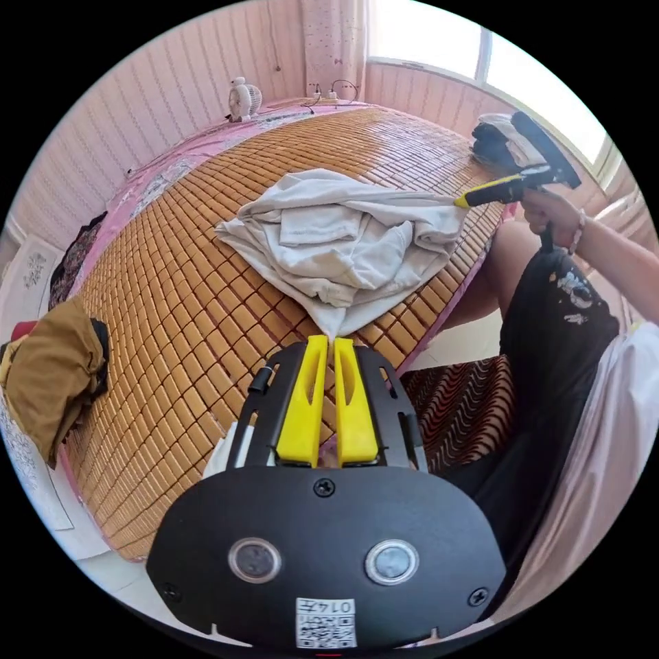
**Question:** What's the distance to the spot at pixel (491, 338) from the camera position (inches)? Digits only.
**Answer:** 39.0

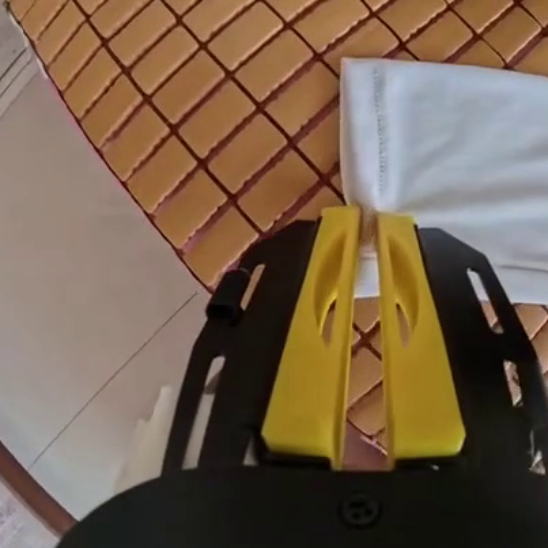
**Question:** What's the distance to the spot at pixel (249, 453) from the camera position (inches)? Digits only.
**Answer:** 2.6

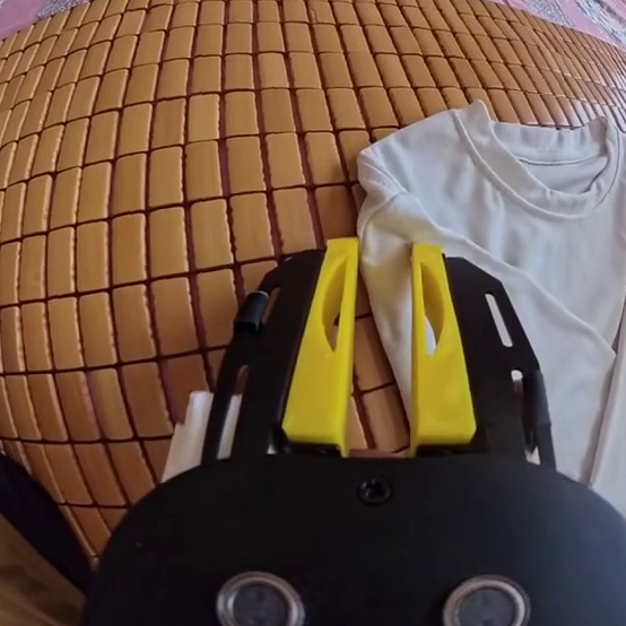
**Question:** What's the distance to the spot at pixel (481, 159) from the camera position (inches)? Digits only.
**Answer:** 7.3

